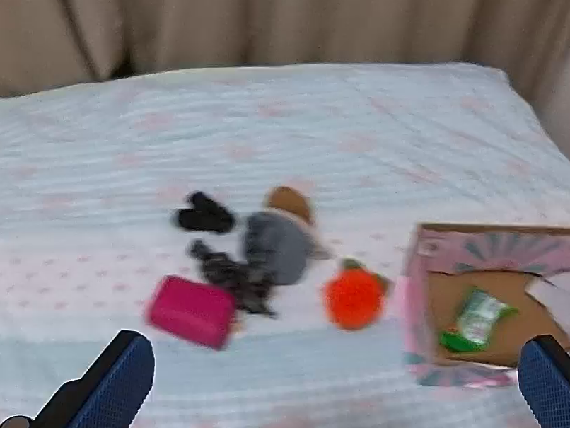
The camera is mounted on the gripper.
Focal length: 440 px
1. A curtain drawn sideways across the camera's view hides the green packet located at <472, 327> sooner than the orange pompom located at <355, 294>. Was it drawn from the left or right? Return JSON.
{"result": "right"}
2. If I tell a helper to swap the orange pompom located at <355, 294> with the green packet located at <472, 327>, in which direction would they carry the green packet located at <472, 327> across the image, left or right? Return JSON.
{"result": "left"}
